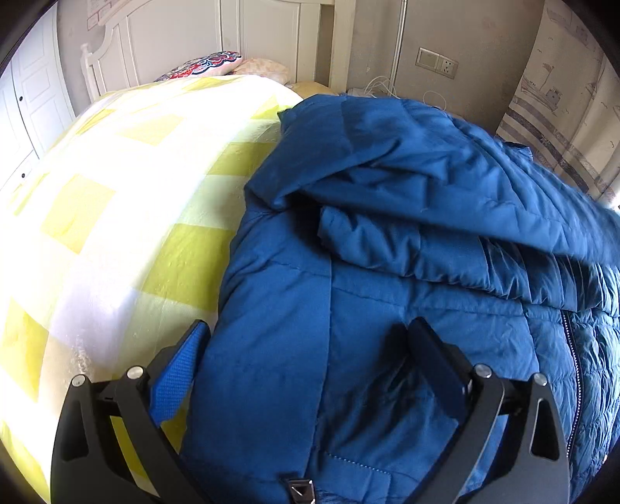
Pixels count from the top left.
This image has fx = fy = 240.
1. Camera distance of the large blue puffy jacket @ (x=387, y=271)? Report lengths in meters. Just the number.
0.114
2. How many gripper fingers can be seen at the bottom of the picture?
Two
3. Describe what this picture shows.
A dark two-fingered gripper is over a blue padded jacket that lies partly folded on a bed with a yellow-and-white checked cover, with a white headboard and a grey wall behind.
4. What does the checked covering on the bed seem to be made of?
Fabric
5. Would you say the yellow-and-white checked quilt @ (x=116, y=213) is behind point (x=221, y=187), depth-wise, from the camera's view? Answer yes or no.
no
6. If you measured from the camera, would point (x=183, y=279) or point (x=420, y=244) be closer?
point (x=420, y=244)
7. How far from the large blue puffy jacket @ (x=387, y=271) is the yellow-and-white checked quilt @ (x=116, y=213)? Report lengths in meters. Just the number.
0.186
